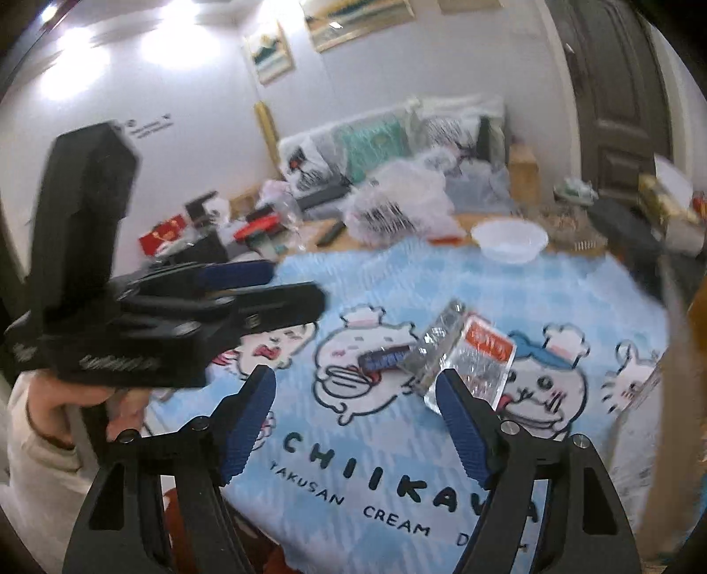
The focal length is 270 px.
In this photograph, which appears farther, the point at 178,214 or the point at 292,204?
the point at 178,214

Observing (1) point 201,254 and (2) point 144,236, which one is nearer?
(1) point 201,254

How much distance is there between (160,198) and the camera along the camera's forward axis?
1392mm

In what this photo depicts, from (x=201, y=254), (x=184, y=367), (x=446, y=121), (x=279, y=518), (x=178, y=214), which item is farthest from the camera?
(x=178, y=214)

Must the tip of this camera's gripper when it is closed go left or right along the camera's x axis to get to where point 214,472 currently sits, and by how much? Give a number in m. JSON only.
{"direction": "left", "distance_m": 0.040}

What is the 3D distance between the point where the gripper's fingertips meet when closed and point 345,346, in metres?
0.221

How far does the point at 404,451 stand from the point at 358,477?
0.155 feet

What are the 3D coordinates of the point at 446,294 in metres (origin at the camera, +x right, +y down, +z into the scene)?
(0.137, -0.010, 0.382)

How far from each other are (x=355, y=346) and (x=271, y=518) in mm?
229

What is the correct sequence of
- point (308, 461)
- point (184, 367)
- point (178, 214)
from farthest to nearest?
point (178, 214) → point (308, 461) → point (184, 367)

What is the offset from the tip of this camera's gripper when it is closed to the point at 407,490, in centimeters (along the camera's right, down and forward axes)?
(4.4, 12.2, 5.4)

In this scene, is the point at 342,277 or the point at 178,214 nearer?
the point at 342,277

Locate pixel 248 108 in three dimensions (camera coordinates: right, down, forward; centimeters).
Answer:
(-89.5, -166.4, 179.2)

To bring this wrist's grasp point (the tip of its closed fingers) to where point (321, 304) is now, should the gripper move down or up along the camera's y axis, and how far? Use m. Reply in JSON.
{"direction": "up", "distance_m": 0.035}

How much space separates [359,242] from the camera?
1.905 feet

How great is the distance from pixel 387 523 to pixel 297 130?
240.4 centimetres

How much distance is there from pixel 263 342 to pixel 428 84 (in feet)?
5.688

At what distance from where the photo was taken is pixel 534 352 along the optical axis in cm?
25.4

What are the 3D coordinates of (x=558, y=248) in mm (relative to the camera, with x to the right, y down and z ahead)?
(376, -96, 385)

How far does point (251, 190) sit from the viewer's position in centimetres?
192.8

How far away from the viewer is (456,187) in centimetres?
117.3

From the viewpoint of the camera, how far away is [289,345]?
376 mm

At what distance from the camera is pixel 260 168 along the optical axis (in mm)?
2046

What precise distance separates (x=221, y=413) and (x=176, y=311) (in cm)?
4.9

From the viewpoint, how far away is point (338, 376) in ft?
1.022

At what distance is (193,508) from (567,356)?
337 mm

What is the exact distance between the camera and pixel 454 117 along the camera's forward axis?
1.189m
